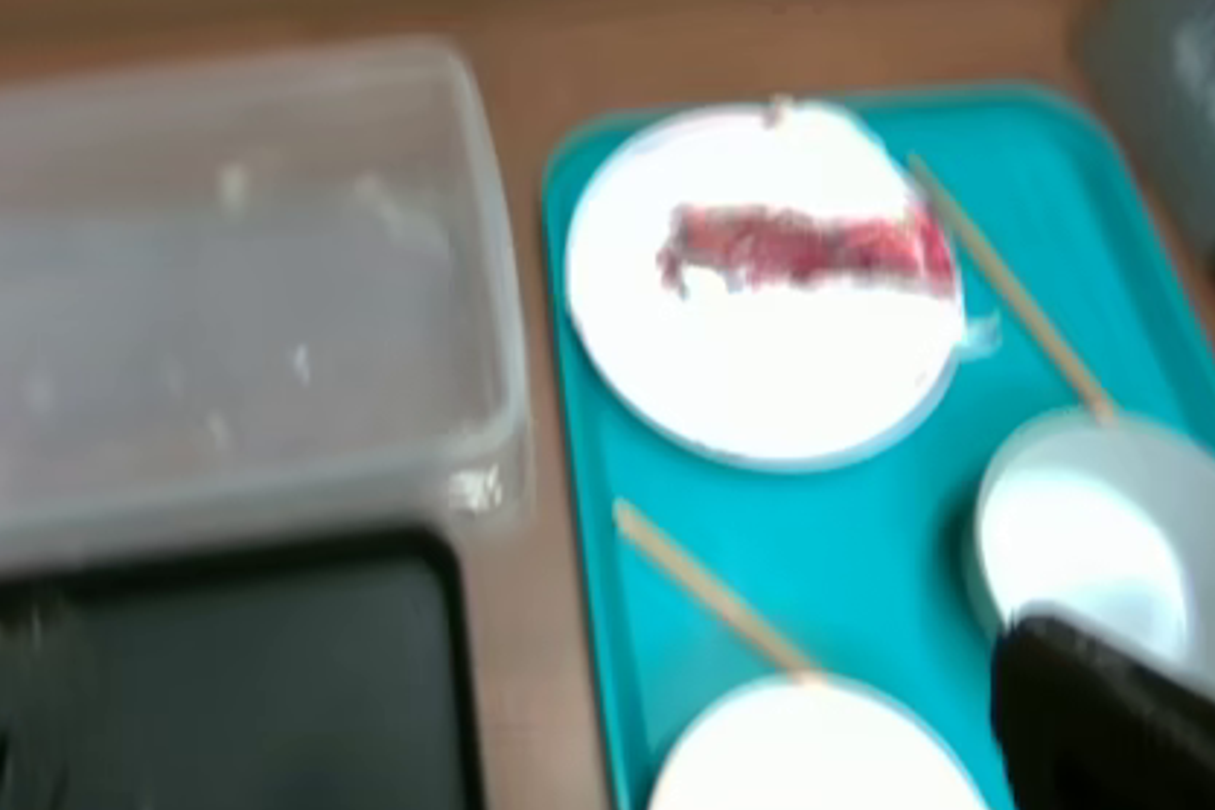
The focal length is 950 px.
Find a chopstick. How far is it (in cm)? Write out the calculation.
Pixel: (654, 543)
Edge pixels: (612, 508), (807, 674)
Size in the image = sqrt((807 - 612)^2 + (674 - 508)^2) = 256 px
Actual size: about 10.4 cm
Distance from the camera = focal length * actual size / size in the image = 950 * 10.4 / 256 = 38.6 cm
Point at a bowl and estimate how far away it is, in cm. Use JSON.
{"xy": [1120, 540], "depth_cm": 40.8}
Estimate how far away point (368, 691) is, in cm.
38.4
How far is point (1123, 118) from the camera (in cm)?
52.2
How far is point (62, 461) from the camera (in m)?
0.427
